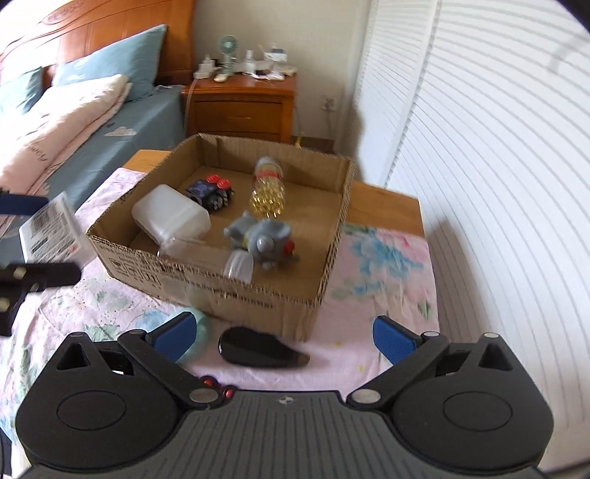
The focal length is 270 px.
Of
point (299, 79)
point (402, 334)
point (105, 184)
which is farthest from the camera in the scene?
point (299, 79)

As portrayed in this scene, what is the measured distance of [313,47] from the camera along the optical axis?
3.620 feet

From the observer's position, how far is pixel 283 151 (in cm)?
37.8

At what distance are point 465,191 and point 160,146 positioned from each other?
97.4 cm

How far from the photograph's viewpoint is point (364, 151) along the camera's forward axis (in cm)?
112.0

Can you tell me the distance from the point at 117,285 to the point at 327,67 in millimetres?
1415

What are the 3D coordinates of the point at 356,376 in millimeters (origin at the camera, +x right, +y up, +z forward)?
(69, -119, 238)

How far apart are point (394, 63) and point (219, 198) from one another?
0.84 meters

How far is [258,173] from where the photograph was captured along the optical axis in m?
0.35

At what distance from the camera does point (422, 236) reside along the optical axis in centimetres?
37.9

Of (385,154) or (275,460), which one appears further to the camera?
(385,154)

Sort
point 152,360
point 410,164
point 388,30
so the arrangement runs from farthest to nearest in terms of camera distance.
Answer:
point 388,30
point 410,164
point 152,360

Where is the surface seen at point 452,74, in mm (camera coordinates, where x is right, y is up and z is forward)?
(340, 361, 389)

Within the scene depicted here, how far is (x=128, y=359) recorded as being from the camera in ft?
0.24

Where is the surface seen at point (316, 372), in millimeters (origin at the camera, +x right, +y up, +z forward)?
(31, -113, 241)

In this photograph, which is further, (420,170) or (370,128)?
(370,128)

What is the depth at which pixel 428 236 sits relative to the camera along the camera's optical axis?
534mm

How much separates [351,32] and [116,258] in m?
1.45

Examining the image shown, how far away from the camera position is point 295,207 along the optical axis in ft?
1.22

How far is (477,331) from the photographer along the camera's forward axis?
13.48 inches

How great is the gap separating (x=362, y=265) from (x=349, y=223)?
0.07 m

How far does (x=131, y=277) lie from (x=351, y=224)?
0.949 ft

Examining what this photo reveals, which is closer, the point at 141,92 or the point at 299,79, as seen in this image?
the point at 141,92
